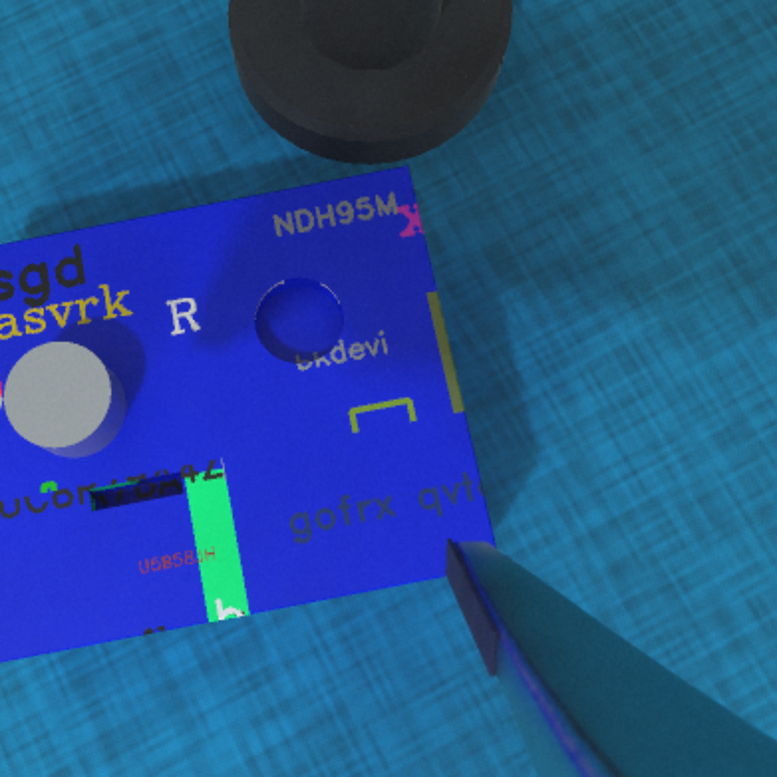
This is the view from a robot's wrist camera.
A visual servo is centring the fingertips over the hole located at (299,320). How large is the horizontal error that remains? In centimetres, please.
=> 6.3 cm
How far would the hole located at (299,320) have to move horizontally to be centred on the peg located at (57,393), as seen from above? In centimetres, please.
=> 6.0 cm
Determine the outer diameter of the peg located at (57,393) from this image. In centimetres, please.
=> 2.5 cm
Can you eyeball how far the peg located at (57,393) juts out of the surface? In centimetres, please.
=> 1.8 cm
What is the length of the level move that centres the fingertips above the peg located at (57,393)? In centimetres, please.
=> 6.0 cm
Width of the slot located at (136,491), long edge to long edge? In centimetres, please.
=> 0.5 cm
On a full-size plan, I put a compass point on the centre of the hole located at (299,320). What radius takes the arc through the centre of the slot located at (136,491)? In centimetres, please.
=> 5.9 cm
